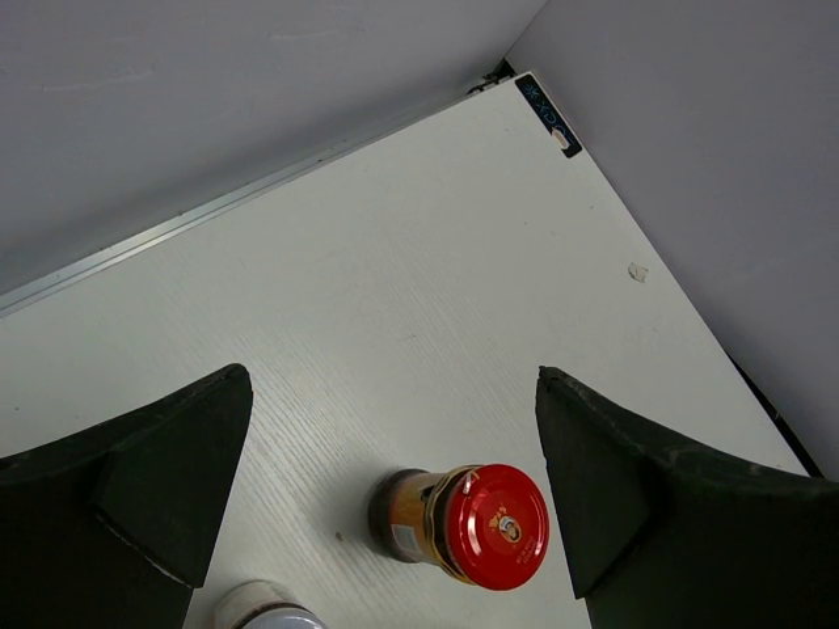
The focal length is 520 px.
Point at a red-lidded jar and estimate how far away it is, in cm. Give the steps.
Position in the image: (473, 520)
Edges: (458, 468), (458, 579)
Apparent span = 579 - 468 = 111 px
Physical span ≈ 5.8 cm
Depth = focal length * physical span / apparent span = 520 * 5.8 / 111 = 27.2 cm
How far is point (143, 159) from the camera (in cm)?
33.5
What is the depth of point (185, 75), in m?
0.292
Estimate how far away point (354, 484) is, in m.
0.387
